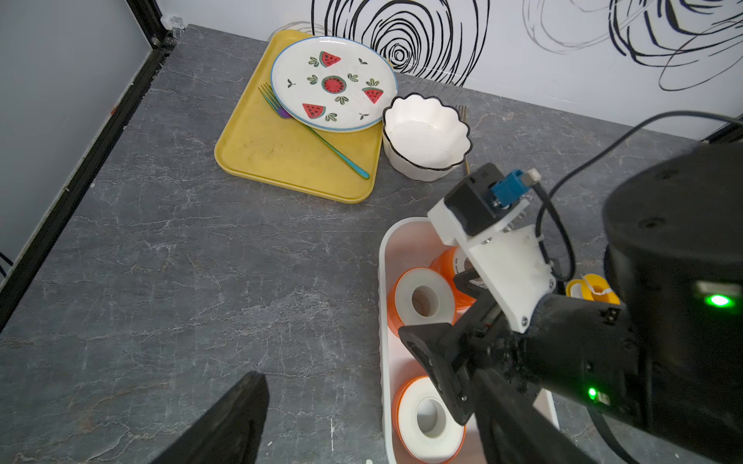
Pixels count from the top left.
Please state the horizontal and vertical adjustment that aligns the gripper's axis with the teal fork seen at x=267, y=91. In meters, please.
0.160 meters to the left, then 0.092 meters up

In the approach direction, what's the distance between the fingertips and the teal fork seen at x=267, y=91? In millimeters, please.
397 millimeters

